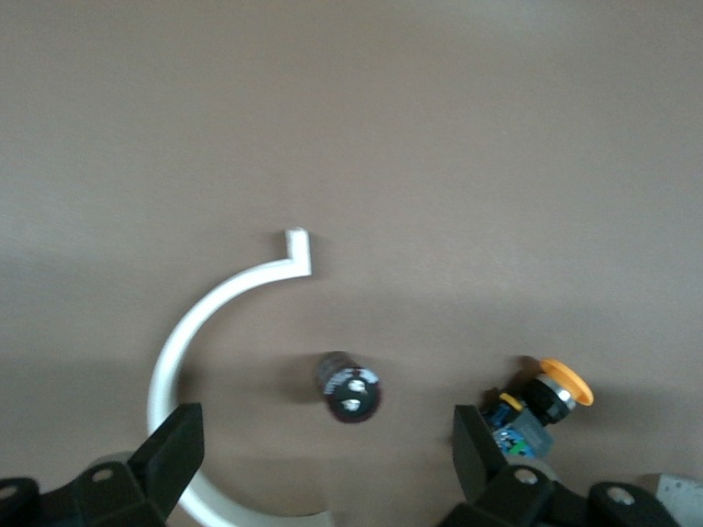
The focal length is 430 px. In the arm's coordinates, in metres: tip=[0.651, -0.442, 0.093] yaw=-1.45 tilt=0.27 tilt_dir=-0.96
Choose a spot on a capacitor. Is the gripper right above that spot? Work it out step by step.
Capacitor: pixel (350, 388)
Where the gripper would land: (301, 377)
Offset right in the image ≈ 0.020 m
Offset up in the image ≈ 0.004 m
Image right, in the arm's axes = (cos(yaw), sin(yaw)) = (cos(-1.45), sin(-1.45)) = (0.121, -0.993)
Image up, in the arm's axes = (-sin(yaw), cos(yaw)) = (0.993, 0.121)
Move = offset right × image right + offset up × image up = 0.020 × (0.121, -0.993) + 0.004 × (0.993, 0.121) = (0.006, -0.019) m
Goal = tip + move = (0.651, -0.442) + (0.006, -0.019) = (0.657, -0.461) m
Distance to move = √(0.006² + (-0.019)²) = 0.01992 m
Lined up (within 0.02 m)? 0.01992 < 0.02, so yes
